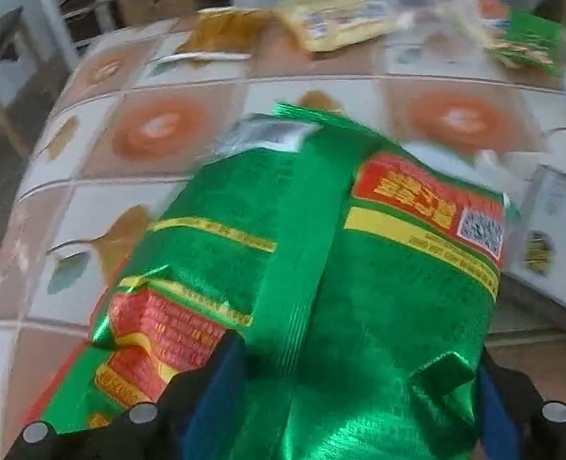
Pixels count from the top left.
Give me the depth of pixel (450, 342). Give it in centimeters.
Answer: 9.7 cm
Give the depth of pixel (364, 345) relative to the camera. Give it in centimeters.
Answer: 9.9 cm
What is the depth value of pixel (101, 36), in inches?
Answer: 15.3 in
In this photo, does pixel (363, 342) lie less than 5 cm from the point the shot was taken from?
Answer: no
